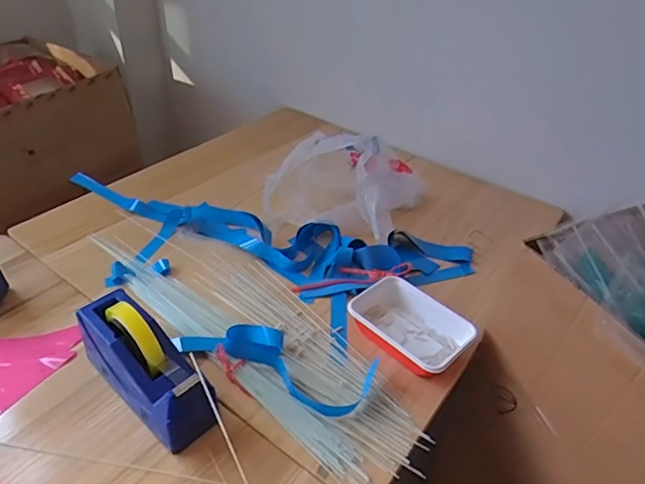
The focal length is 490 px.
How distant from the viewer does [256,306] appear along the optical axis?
76.7cm

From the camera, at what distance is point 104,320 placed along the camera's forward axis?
0.613 metres

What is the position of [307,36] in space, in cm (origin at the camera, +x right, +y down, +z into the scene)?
(-3.7, -50.8, 122.4)

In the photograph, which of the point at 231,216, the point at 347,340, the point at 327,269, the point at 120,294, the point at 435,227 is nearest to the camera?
the point at 120,294

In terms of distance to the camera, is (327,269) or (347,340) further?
(327,269)

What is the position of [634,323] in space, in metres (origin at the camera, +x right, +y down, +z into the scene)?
(0.332, 0.086, 0.527)

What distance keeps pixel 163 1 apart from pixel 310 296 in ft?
3.907

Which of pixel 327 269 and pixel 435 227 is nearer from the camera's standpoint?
pixel 327 269

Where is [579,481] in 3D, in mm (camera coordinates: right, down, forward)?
(323, 302, 623)

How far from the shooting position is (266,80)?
142.4cm

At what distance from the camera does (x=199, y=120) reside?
5.557ft

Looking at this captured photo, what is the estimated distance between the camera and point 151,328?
0.605 metres

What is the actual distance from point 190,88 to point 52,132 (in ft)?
1.914

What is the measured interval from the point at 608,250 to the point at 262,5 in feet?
3.430

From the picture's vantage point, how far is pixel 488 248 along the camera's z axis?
97.6 centimetres

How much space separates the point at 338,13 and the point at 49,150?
742 mm

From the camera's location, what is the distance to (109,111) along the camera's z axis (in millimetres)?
1279

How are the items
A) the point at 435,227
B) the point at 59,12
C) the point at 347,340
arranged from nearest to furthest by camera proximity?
the point at 347,340
the point at 435,227
the point at 59,12

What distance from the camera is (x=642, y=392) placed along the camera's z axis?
1.710 feet

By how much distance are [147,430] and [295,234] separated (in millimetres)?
422

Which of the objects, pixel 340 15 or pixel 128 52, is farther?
pixel 128 52

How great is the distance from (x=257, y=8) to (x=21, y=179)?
0.711 meters

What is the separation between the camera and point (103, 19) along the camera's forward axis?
150.3cm
